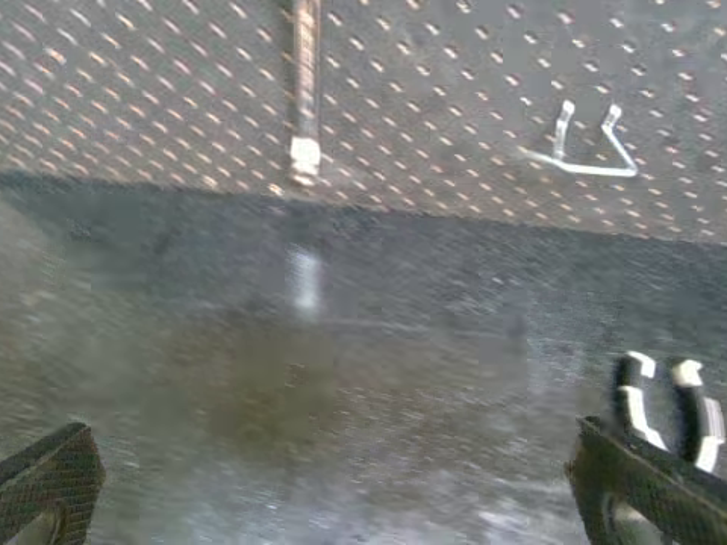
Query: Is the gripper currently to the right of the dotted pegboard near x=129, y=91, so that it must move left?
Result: yes
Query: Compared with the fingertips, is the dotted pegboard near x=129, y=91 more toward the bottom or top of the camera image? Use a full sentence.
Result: The dotted pegboard near x=129, y=91 is closer to the top edge than the fingertips.
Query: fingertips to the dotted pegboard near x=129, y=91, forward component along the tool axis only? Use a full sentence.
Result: In the gripper's forward direction, the gap from the tips to the dotted pegboard near x=129, y=91 measures 254 mm.
